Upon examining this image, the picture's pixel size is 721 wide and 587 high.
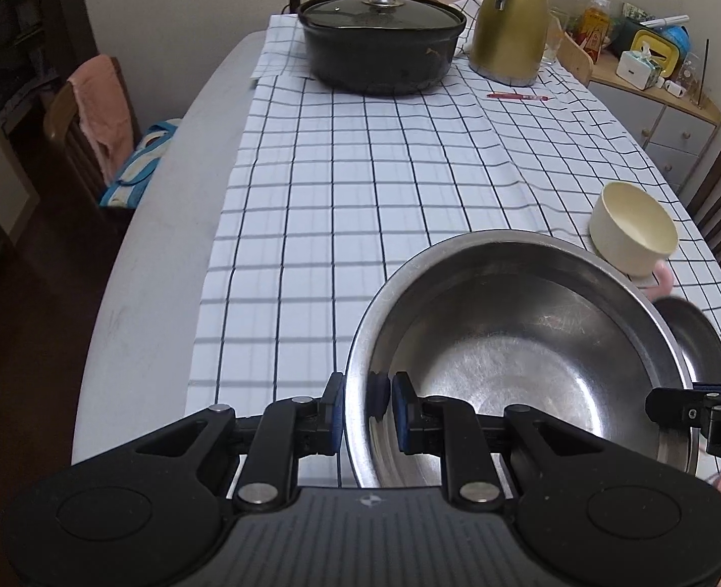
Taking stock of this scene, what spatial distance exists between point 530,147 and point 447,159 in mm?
144

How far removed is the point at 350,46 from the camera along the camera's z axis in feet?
1.46

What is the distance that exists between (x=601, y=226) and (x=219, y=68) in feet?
2.30

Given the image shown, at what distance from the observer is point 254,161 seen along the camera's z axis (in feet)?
1.42

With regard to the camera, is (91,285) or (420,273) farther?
(91,285)

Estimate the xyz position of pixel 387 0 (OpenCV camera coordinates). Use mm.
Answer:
(38, -456, 460)

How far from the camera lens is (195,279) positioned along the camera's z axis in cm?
33.6

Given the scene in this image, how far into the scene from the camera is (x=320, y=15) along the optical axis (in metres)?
0.45

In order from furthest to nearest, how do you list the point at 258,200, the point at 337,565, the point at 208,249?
the point at 258,200 > the point at 208,249 > the point at 337,565

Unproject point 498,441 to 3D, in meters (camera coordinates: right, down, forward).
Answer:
(0.037, 0.040, 0.092)

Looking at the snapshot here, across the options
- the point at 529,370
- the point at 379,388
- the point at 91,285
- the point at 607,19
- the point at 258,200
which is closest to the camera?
the point at 379,388

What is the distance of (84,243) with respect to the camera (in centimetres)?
115.8

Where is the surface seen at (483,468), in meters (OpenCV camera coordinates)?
(0.024, 0.035, 0.067)

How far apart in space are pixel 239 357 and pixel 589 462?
0.28 meters

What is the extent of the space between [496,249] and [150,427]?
282 millimetres

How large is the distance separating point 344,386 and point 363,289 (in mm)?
204

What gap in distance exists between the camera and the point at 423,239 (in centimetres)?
36.7

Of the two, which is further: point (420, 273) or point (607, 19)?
point (607, 19)

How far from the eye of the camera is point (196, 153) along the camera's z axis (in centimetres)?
44.7

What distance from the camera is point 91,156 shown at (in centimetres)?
73.1

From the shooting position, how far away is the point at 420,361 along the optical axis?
17.9 centimetres

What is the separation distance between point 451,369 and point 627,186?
1.178ft

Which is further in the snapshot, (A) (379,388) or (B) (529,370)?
(B) (529,370)
